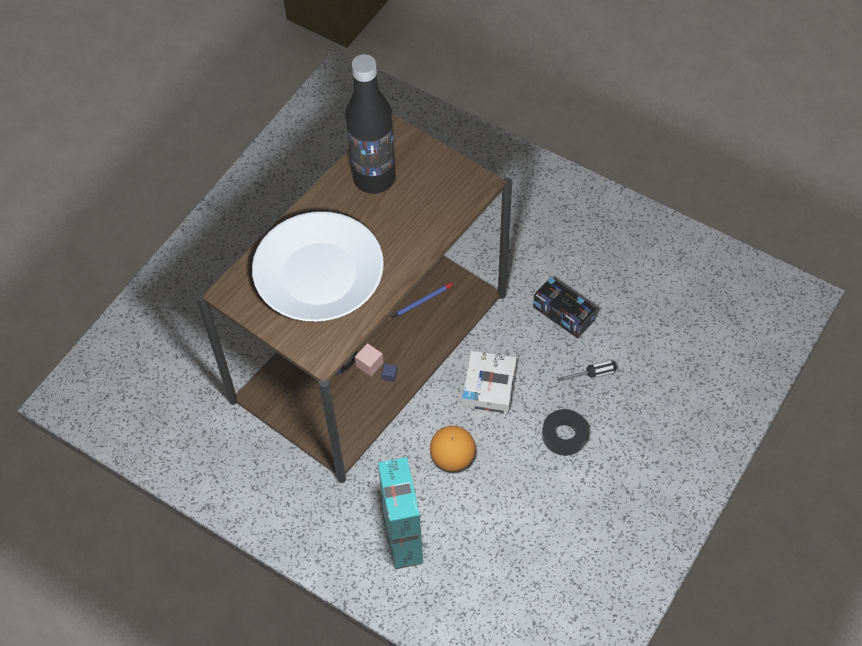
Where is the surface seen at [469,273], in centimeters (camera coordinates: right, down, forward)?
(6.0, -7.9, 212.8)

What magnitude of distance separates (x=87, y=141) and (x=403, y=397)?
177.5 centimetres

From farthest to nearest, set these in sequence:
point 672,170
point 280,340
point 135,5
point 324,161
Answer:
point 135,5 → point 672,170 → point 324,161 → point 280,340

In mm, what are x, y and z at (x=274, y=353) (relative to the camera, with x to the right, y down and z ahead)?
(-241, 48, 2070)

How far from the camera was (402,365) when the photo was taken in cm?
204.5

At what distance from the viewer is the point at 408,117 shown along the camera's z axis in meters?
2.31

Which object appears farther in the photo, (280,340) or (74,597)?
(74,597)

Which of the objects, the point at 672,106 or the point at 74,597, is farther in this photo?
the point at 672,106

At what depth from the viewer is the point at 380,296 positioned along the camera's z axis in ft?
5.81

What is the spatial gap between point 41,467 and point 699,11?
82.01 inches

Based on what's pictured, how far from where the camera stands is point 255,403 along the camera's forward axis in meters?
2.02

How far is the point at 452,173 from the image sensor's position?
187.1 cm

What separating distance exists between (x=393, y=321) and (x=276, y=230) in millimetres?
345

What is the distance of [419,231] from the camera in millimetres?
1822

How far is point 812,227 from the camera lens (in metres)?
3.29

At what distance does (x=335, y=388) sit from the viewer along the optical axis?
2.03 m

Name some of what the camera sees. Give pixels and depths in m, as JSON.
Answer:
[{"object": "screwdriver", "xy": [596, 370], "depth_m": 2.023}]

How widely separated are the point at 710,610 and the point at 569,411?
100.6 centimetres
